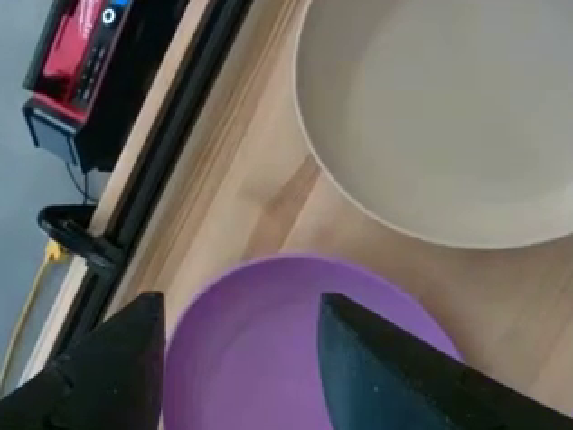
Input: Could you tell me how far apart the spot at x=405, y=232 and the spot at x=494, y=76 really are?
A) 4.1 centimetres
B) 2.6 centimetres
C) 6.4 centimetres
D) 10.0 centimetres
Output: D)
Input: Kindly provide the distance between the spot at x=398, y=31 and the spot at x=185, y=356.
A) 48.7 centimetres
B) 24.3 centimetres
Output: B)
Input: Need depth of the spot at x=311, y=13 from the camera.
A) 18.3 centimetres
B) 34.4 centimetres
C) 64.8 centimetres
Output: B)
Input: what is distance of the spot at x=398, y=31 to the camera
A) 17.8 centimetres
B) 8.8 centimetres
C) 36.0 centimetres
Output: C)
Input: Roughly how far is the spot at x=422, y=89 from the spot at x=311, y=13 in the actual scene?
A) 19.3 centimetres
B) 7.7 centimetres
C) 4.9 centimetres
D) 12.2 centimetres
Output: B)
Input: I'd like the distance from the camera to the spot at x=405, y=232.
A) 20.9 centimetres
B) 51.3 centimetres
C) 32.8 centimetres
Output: C)
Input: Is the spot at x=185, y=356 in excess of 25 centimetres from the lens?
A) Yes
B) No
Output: A)
